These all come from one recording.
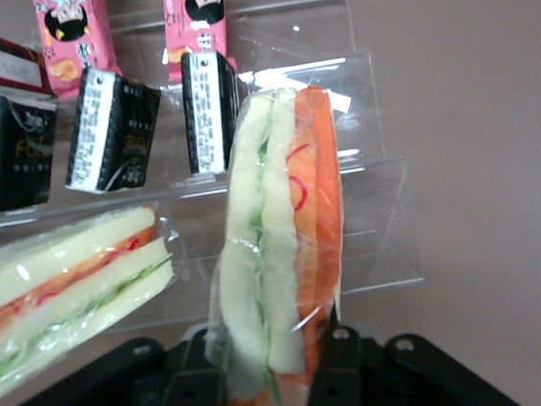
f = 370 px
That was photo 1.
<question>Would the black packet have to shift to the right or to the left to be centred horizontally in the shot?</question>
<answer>right</answer>
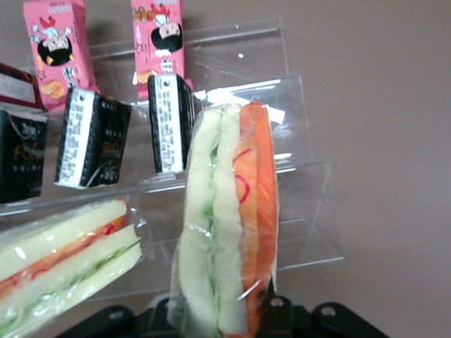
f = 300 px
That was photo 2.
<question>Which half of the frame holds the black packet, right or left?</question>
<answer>left</answer>
